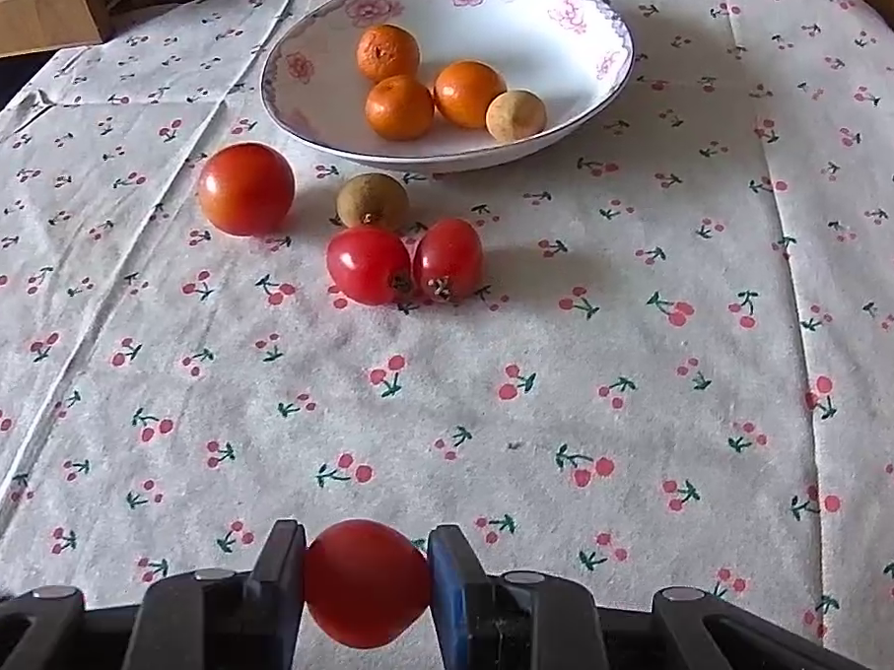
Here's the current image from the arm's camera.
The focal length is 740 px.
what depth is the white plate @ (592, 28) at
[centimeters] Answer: 34.0 centimeters from the camera.
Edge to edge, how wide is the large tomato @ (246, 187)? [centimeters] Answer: Around 4.3 centimeters, I'd say.
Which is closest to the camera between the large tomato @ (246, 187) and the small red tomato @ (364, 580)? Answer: The small red tomato is in front.
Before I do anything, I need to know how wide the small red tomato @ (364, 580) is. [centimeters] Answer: 2.5 centimeters
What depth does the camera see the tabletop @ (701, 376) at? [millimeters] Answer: I'd estimate 242 millimeters.
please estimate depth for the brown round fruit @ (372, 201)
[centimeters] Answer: The camera is 29.6 centimeters from the brown round fruit @ (372, 201).
